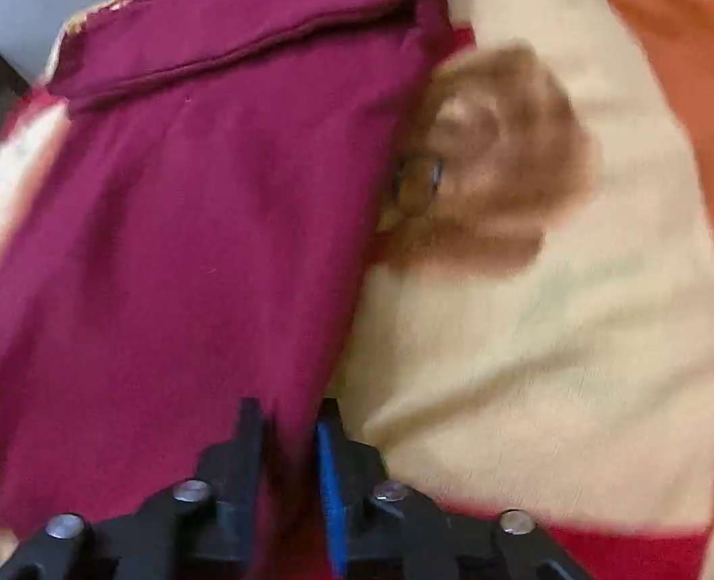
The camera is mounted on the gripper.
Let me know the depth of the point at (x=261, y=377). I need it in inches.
5.2 in
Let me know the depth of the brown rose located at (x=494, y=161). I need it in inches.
5.8 in
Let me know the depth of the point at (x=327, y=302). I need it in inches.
5.1 in
